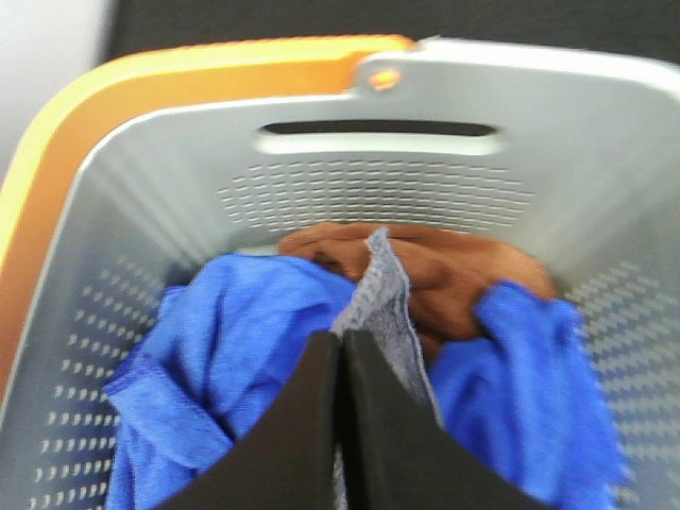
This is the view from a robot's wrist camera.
Input: What's the range from the camera to the spot at [210, 448], in metres?
Output: 0.243
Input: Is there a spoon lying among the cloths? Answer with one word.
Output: No
Input: The grey perforated basket seen at [159, 203] and the brown cloth seen at [447, 267]: distance, in metres?
Output: 0.170
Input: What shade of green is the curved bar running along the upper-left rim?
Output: It's orange, not green.
Input: I'd like the distance from the camera to the brown cloth seen at [447, 267]. Use metres.
Output: 0.320
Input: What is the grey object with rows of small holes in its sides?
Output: It is a plastic basket.
